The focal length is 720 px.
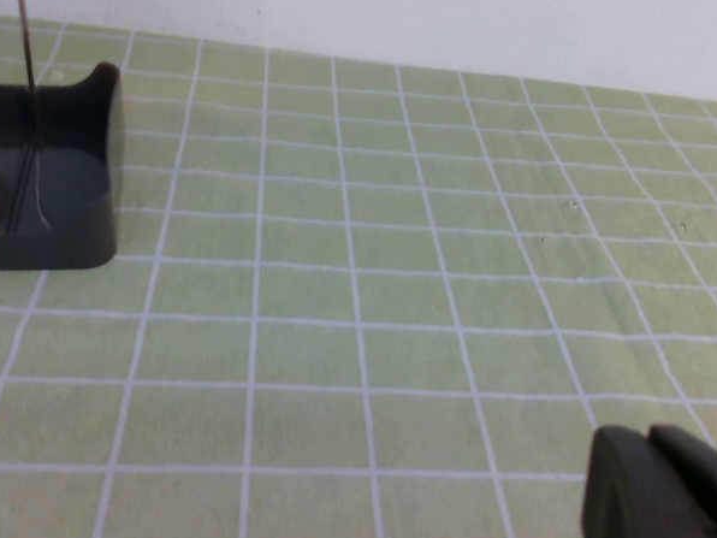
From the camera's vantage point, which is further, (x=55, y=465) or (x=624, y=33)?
(x=624, y=33)

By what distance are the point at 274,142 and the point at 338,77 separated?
108 mm

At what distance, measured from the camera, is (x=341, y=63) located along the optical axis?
0.558 m

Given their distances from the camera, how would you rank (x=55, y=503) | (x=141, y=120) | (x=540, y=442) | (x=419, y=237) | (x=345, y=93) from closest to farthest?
(x=55, y=503)
(x=540, y=442)
(x=419, y=237)
(x=141, y=120)
(x=345, y=93)

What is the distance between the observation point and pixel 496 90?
0.556 meters

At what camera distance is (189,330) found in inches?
12.70

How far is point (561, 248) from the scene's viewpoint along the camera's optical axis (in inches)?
16.18

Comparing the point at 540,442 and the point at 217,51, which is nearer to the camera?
the point at 540,442

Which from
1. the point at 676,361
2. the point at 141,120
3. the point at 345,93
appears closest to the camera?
the point at 676,361

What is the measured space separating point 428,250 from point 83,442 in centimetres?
20.1

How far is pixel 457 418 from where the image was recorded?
0.305 meters

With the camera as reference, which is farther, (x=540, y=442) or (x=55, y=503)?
(x=540, y=442)

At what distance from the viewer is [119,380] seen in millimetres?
295

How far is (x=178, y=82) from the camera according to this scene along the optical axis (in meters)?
0.500

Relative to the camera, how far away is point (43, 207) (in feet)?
1.238

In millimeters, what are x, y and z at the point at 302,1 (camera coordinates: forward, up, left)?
(539, 196, 41)

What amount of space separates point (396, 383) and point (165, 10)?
0.366 metres

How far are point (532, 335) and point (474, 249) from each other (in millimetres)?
67

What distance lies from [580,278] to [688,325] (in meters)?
0.057

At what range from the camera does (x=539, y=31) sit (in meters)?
0.557

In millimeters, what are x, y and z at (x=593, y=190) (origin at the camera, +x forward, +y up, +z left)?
(463, 49, -149)

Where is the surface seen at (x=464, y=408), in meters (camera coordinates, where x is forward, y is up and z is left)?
(0.310, -0.060, -0.046)

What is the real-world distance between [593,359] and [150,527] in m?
0.212
